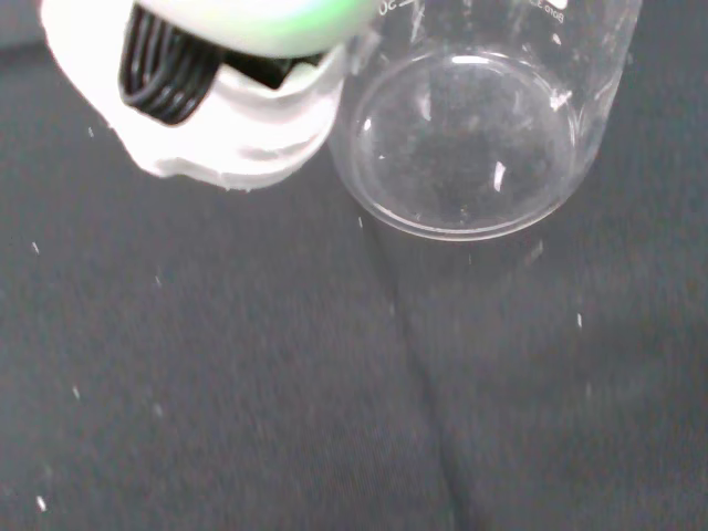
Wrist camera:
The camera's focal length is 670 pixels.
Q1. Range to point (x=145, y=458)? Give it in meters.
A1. It's roughly 0.255 meters from the lens.

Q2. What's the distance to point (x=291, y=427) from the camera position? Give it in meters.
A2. That's 0.257 meters.

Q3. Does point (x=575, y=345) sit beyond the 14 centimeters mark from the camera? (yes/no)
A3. yes

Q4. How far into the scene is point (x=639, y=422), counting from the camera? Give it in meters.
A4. Roughly 0.251 meters from the viewpoint.

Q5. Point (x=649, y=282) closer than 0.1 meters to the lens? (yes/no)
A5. no

